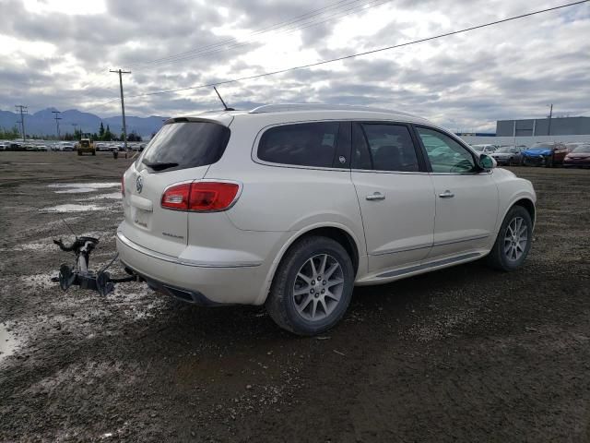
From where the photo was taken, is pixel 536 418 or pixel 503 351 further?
pixel 503 351

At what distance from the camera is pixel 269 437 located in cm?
253

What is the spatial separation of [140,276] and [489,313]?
10.0ft

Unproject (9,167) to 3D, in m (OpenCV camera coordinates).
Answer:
(-16.25, -3.07, 26.41)

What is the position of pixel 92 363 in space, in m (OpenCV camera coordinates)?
(-1.45, 1.01, 3.31)

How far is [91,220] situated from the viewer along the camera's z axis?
8828mm

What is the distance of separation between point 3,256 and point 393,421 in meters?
5.67

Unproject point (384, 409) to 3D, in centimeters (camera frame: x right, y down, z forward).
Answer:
(54, 112, 277)

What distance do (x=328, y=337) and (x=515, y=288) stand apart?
94.1 inches

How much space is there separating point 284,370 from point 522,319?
7.32 ft

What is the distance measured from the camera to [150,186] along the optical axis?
3.54 m

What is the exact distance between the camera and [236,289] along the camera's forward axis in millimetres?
3246

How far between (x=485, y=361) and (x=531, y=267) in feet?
9.46

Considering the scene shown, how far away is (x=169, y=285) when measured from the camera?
3.31 metres

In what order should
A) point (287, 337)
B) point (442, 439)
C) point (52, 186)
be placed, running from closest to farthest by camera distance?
point (442, 439) < point (287, 337) < point (52, 186)

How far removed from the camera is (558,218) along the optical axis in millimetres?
9391

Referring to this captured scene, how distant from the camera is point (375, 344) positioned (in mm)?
3602

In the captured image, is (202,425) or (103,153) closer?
(202,425)

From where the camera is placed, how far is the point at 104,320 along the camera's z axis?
13.3 ft

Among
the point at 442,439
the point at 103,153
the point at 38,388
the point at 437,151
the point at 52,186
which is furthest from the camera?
the point at 103,153

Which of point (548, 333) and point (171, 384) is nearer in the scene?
point (171, 384)

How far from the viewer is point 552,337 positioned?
146 inches

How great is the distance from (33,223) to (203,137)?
648cm
